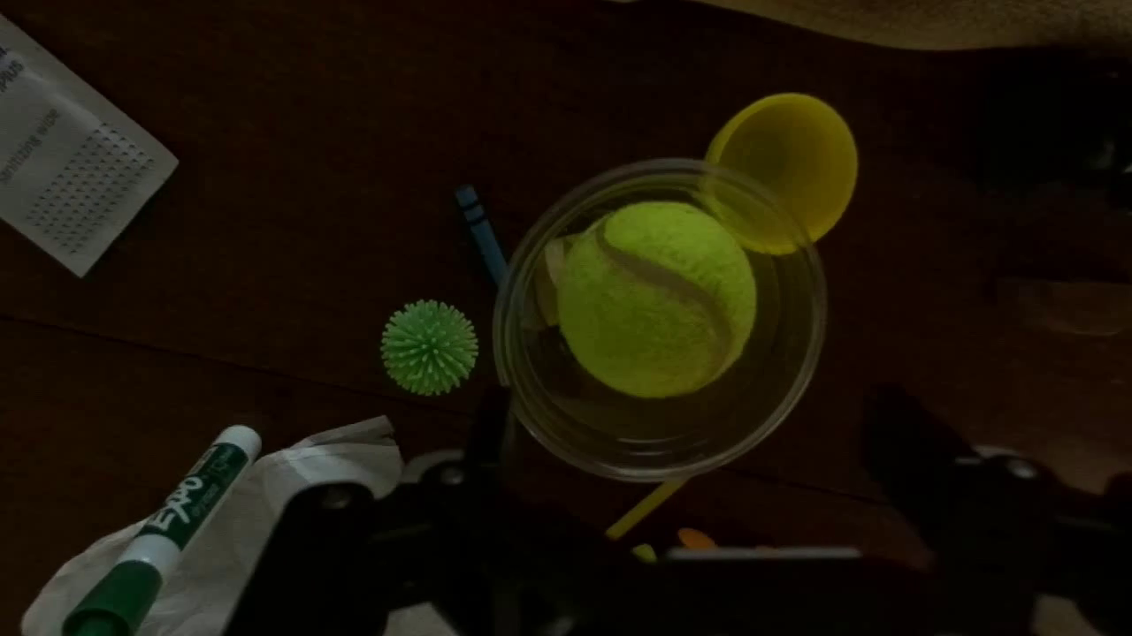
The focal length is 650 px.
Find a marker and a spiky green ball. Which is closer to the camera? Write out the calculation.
Marker: at (111, 610), depth ≈ 18.3 cm
Spiky green ball: at (430, 347), depth ≈ 26.6 cm
Compare the depths: 18.3 < 26.6
Closer: marker
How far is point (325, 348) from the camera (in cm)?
28.5
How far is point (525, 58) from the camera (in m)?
0.258
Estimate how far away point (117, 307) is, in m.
0.268
